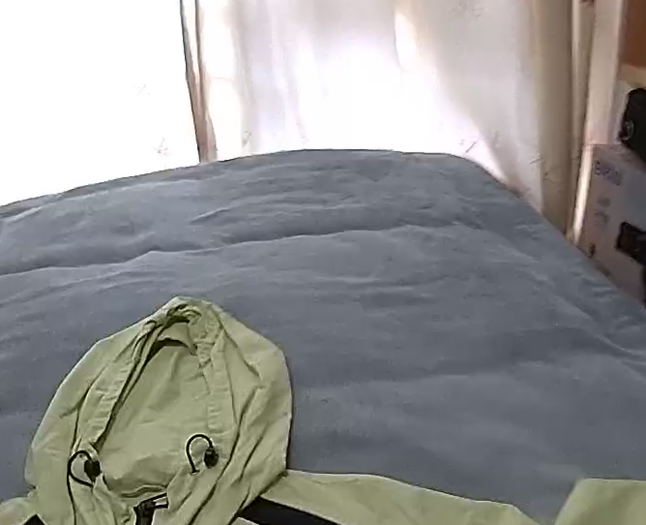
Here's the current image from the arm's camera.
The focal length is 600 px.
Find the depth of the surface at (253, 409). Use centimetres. The camera is 53.2 centimetres from the surface at (253, 409).
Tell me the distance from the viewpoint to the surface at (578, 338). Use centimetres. About 63.5 centimetres.
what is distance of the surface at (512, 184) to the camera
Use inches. I'd say 47.5 inches.
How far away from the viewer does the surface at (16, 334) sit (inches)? Close to 27.0 inches.
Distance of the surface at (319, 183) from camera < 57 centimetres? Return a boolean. false
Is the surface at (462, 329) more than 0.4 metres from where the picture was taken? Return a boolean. true
